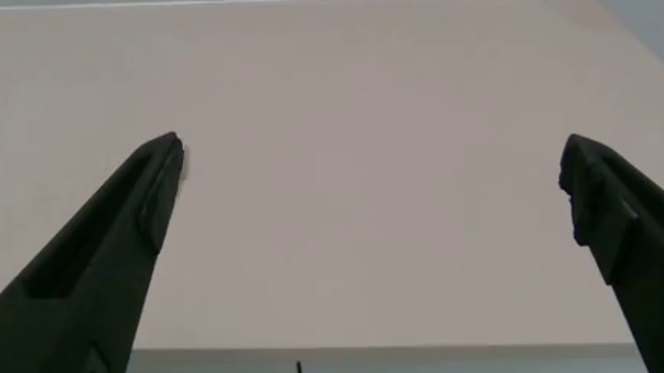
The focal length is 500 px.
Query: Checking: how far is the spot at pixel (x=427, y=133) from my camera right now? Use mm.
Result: Its depth is about 477 millimetres.
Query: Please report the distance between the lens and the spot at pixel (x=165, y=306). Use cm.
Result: About 35.2 centimetres.
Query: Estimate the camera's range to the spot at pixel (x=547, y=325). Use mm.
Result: Its depth is about 331 millimetres.
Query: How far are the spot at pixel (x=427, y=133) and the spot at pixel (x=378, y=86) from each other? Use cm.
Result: The distance is about 9.3 centimetres.
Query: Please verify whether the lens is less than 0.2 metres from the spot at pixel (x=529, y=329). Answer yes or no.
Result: No
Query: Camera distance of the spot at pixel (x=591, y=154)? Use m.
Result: Close to 0.112 metres.
